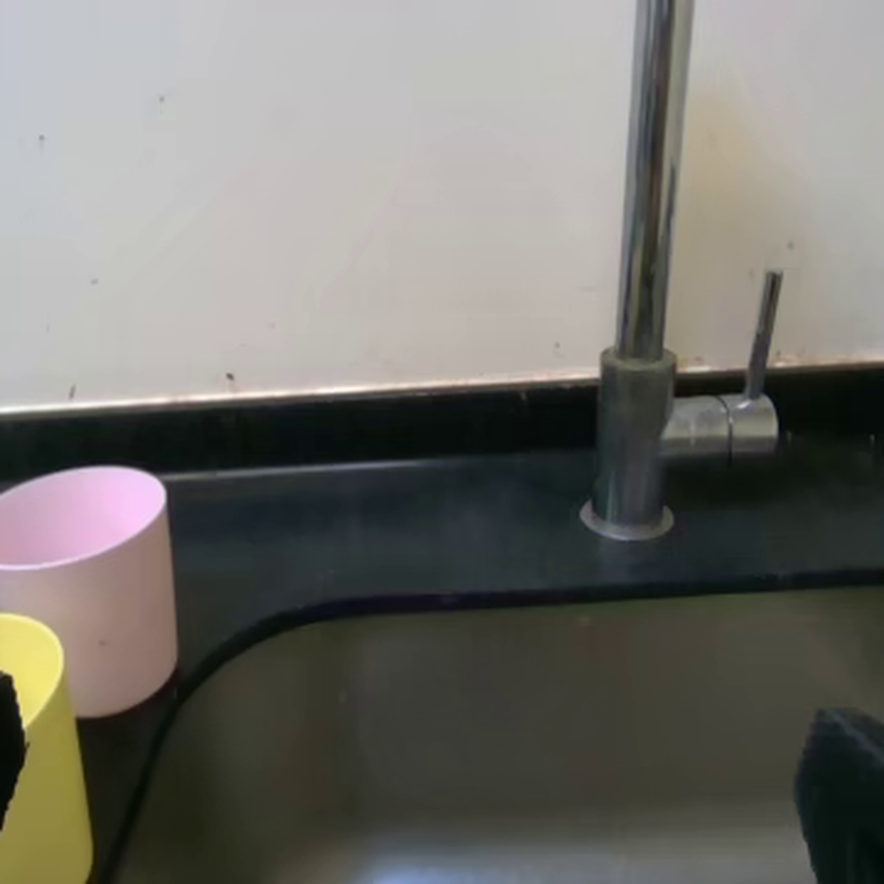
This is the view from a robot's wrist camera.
the shiny metal tap at <639, 246> approach-axis distance ahead of gripper - 30.1 cm.
the shiny metal tap at <639, 246> L-R distance from jaws - 10.0 cm right.
